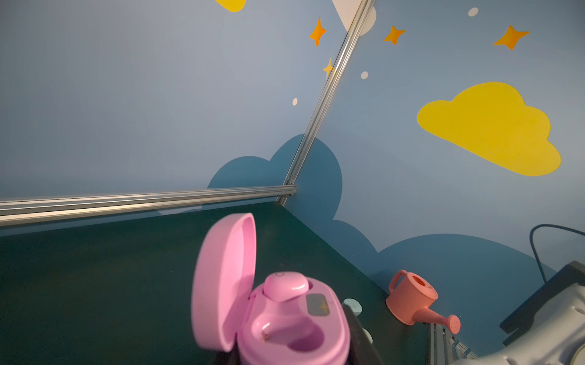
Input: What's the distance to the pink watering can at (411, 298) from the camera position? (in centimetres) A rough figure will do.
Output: 58 centimetres.
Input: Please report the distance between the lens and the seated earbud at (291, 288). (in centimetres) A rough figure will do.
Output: 9 centimetres.
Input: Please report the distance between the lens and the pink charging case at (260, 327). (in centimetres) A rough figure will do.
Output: 8 centimetres.
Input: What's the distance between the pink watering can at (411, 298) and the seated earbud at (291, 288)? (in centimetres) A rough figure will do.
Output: 65 centimetres.
